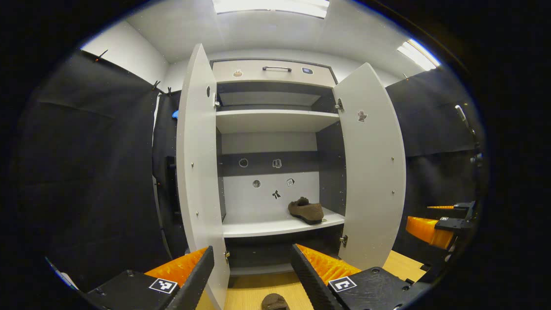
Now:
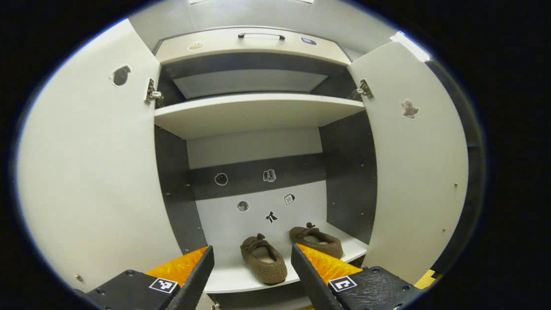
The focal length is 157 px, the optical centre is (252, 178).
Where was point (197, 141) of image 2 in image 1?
[230, 135]
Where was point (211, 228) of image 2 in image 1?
[232, 197]
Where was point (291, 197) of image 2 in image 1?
[292, 181]
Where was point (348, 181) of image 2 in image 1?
[331, 169]
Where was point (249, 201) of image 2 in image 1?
[261, 180]
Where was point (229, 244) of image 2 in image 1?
[244, 211]
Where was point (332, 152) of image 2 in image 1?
[323, 151]
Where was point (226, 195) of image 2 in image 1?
[245, 174]
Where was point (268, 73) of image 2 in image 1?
[281, 95]
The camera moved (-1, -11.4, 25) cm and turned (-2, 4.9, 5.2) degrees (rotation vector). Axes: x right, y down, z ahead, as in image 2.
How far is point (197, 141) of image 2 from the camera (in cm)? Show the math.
Match in image 1: (230, 135)
Lens distortion: too large to triangulate
Depth ≈ 51.8 cm
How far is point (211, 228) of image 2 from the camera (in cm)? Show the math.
Match in image 1: (232, 197)
Lens distortion: too large to triangulate
Depth ≈ 54.7 cm
